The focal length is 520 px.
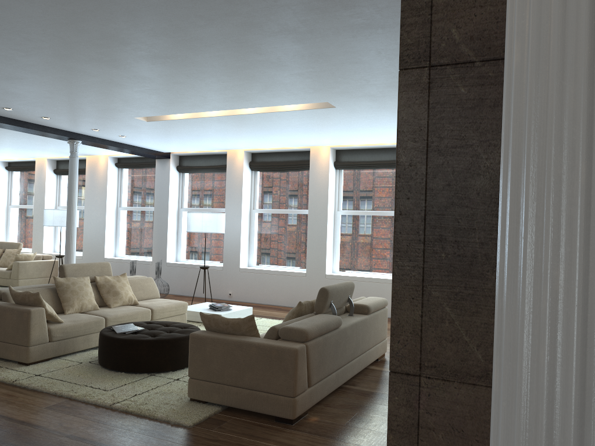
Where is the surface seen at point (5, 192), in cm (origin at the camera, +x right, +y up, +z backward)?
(-776, 81, -1369)

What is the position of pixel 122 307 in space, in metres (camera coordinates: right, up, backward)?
(-2.26, -1.09, -6.66)

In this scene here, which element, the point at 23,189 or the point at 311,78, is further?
the point at 23,189

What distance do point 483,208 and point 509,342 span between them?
1.24 m

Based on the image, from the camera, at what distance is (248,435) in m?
3.68

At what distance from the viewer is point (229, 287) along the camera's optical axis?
406 inches

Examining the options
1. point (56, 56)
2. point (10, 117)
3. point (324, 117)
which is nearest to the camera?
point (56, 56)

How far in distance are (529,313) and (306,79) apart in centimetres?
501

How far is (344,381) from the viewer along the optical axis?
4843 mm

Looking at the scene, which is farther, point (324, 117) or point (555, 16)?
point (324, 117)

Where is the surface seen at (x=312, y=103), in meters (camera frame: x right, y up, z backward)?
(0.19, 1.50, -6.48)

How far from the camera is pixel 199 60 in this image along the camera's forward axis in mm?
4721

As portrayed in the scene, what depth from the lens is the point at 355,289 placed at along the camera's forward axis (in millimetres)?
9164

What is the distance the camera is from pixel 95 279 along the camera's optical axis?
6686mm

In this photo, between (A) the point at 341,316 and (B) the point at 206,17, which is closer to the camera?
(B) the point at 206,17

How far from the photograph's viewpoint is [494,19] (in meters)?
1.60

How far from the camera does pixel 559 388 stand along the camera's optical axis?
15.5 inches

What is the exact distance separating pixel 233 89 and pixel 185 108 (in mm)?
1241

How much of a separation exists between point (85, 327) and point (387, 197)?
5.60 m

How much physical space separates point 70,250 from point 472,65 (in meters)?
8.62

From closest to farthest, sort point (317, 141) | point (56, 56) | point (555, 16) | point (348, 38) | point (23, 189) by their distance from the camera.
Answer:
point (555, 16) → point (348, 38) → point (56, 56) → point (317, 141) → point (23, 189)

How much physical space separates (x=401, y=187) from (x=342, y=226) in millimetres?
7957

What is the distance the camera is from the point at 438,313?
1.65 metres
